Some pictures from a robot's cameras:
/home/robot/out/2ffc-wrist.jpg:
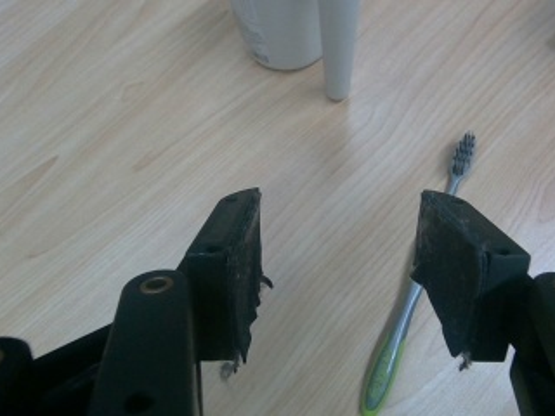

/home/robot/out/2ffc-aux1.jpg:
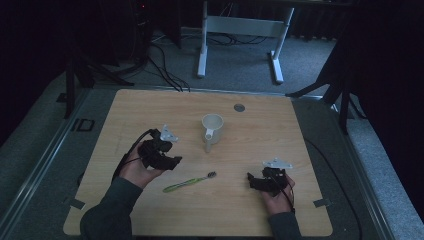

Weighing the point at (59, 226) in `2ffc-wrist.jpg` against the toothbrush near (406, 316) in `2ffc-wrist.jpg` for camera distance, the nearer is the toothbrush near (406, 316) in `2ffc-wrist.jpg`.
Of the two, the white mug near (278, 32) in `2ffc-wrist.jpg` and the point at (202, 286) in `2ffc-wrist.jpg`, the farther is the white mug near (278, 32) in `2ffc-wrist.jpg`.
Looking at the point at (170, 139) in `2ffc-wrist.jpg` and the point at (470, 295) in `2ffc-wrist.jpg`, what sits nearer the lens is the point at (470, 295) in `2ffc-wrist.jpg`.
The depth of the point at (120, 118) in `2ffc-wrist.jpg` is 29.2 centimeters.
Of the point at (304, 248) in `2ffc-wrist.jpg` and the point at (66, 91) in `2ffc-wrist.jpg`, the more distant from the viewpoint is the point at (66, 91) in `2ffc-wrist.jpg`.
